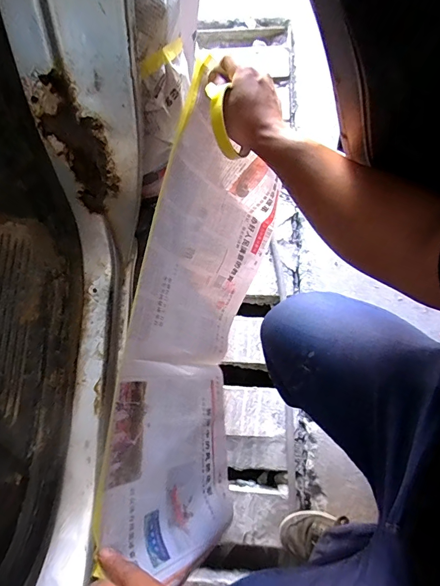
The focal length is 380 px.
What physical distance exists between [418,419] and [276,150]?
34.4cm

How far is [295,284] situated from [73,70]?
0.667 m

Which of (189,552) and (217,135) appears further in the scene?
(189,552)

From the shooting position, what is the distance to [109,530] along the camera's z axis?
411mm

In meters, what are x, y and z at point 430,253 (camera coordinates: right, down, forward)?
(0.181, -0.035, 0.330)

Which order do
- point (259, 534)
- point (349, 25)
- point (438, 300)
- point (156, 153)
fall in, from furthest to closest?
point (259, 534) → point (156, 153) → point (438, 300) → point (349, 25)

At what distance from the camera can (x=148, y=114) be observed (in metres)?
0.424

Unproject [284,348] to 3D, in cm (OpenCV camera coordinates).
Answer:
(9.4, 8.0, 55.0)

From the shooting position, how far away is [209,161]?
0.513 metres

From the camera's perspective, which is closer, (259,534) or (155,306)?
(155,306)

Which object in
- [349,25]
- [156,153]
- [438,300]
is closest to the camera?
[349,25]

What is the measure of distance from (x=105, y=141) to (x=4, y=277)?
0.205m

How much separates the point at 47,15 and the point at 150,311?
307 millimetres

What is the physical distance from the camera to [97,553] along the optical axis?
1.280ft

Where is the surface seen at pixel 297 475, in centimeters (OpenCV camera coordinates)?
(16.4, 39.0, 80.9)

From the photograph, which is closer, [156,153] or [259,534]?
[156,153]

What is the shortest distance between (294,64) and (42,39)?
923mm

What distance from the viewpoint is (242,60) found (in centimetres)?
111.4

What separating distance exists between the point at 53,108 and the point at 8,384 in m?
0.286

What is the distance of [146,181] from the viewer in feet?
1.589

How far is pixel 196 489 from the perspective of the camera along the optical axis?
0.548 meters

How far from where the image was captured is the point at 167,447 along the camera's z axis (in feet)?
1.660

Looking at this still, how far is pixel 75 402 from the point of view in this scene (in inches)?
17.09
